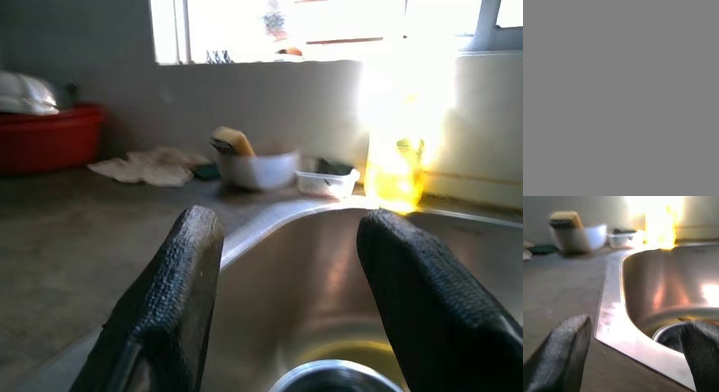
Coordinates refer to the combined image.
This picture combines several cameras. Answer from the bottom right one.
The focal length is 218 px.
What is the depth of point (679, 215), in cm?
59.0
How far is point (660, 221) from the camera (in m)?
0.54
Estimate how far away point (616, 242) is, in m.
0.54
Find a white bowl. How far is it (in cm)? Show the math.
Location: (579, 236)
Opposite edges: (553, 240), (606, 238)
Size in pixels = √((606 − 553)² + (240 − 238)²) = 53 px
Real size ≈ 12.5 cm
Depth = focal length × real size / size in pixels = 218 × 12.5 / 53 = 51.4 cm
